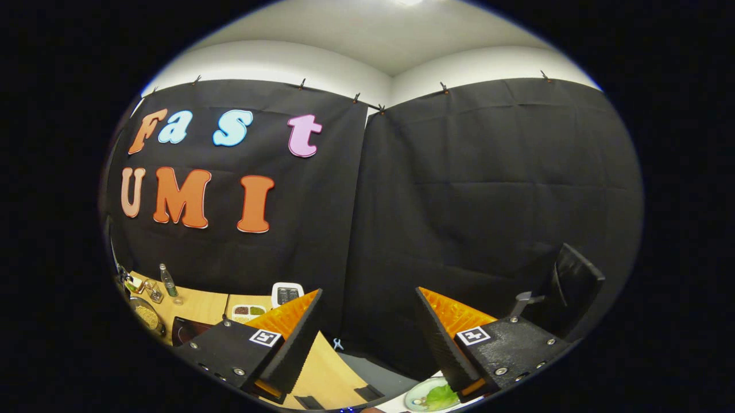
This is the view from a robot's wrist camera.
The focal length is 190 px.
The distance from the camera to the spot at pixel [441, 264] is 607 mm.
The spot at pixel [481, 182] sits 529 mm from the camera.
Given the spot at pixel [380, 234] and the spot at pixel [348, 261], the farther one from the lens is the spot at pixel [348, 261].
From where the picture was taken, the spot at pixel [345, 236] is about 1007 mm away.
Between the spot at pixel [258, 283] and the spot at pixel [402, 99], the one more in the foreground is the spot at pixel [258, 283].
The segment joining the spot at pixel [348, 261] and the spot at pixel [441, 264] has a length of 590 mm.
